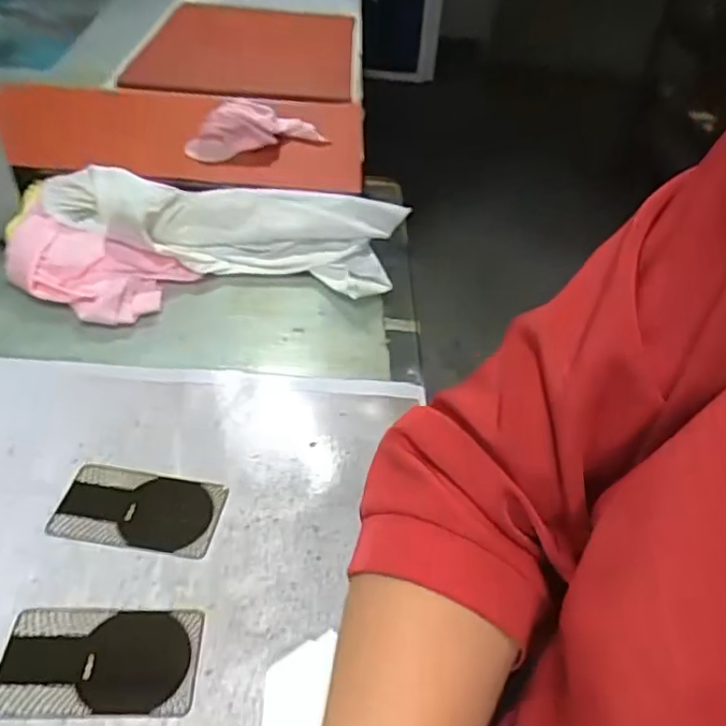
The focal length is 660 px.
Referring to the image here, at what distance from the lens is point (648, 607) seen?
0.554 feet

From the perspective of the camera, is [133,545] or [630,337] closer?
[630,337]

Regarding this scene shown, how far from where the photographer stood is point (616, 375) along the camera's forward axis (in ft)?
0.66

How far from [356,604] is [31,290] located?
0.38 metres

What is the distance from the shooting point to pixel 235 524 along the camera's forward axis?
0.36m

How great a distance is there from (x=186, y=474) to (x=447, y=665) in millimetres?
212

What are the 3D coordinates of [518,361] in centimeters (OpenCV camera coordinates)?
(5.6, -0.1, 24.0)

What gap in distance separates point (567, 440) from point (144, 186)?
1.598ft

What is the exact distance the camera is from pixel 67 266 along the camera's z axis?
51.9 cm

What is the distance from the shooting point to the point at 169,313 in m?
0.52

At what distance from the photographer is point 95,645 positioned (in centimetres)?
30.6

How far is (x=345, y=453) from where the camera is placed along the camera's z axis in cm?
40.7

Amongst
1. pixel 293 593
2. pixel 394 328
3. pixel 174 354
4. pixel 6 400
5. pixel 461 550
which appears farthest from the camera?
pixel 394 328

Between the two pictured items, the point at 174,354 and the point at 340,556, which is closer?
the point at 340,556

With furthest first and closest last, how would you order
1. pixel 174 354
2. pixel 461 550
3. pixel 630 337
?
pixel 174 354 > pixel 461 550 > pixel 630 337

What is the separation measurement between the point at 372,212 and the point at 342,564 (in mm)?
353

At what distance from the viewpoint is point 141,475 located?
1.259ft

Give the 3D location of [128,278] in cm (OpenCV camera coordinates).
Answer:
(-18.2, -6.6, 51.5)

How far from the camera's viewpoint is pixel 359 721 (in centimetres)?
21.8

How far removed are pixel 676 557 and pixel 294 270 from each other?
444mm

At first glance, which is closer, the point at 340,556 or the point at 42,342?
the point at 340,556

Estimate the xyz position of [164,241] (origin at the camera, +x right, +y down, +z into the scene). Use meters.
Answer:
(-0.164, -0.101, 0.550)

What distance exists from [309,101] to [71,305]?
43.1cm
